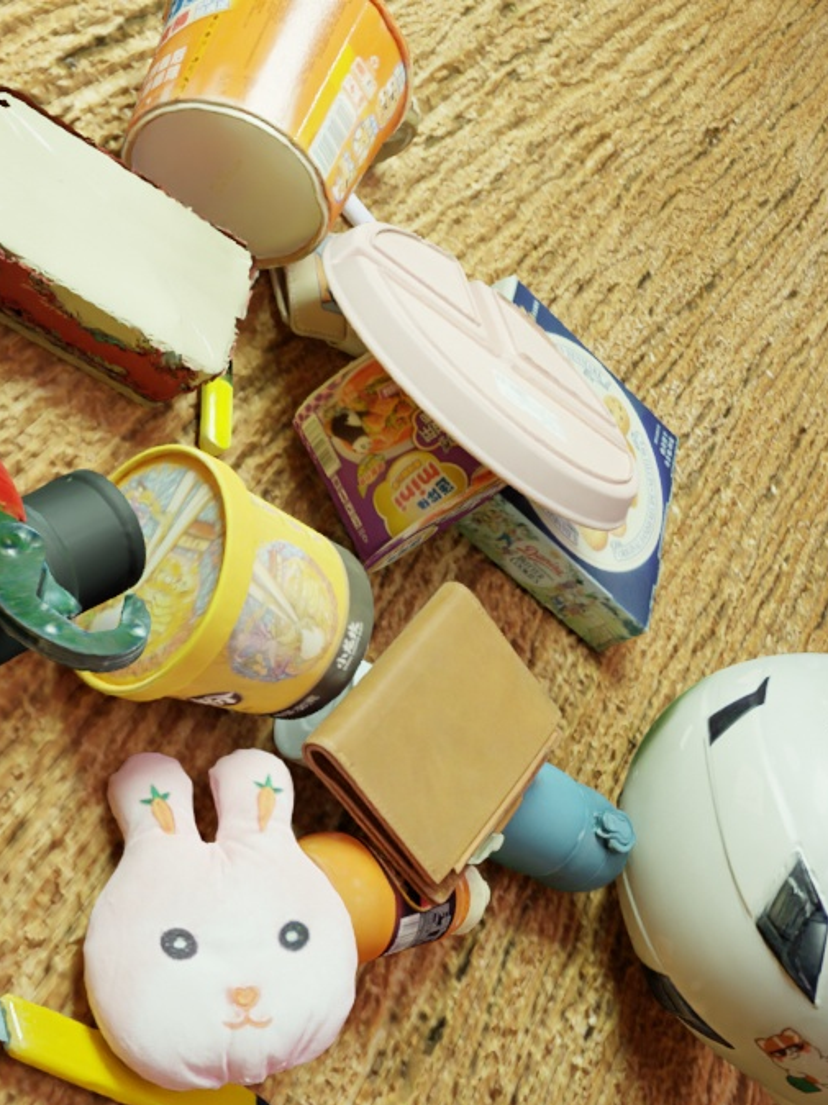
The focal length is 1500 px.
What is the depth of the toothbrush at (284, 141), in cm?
94.0
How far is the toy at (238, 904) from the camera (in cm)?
67.4
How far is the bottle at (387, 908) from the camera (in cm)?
75.9
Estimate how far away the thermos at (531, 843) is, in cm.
81.0
